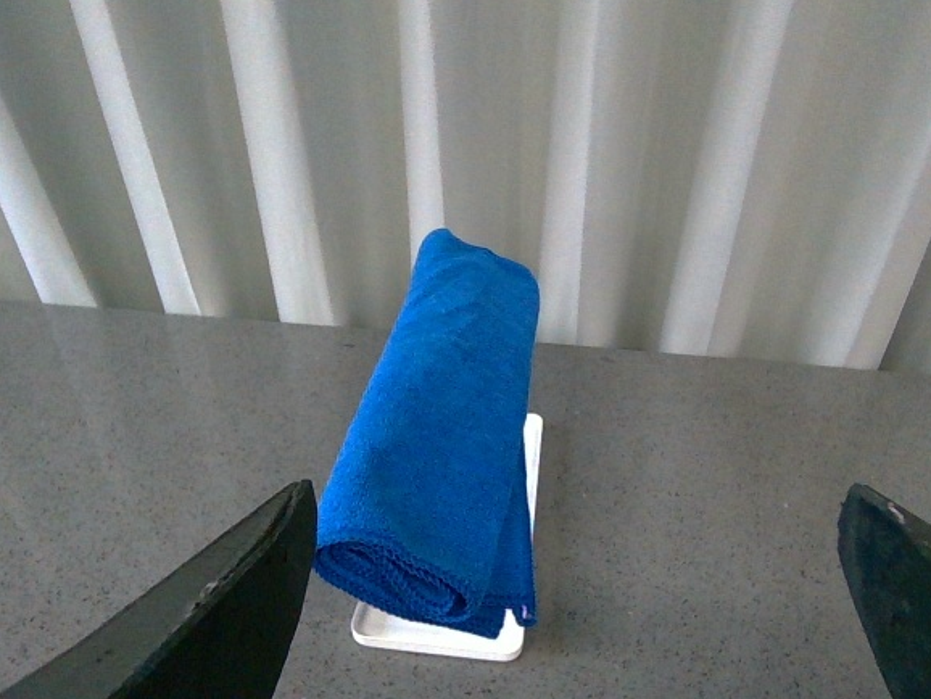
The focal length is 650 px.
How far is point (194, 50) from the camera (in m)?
0.608
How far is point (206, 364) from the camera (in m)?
0.655
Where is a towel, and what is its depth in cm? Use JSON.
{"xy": [443, 411], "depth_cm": 33.4}
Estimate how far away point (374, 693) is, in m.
0.363
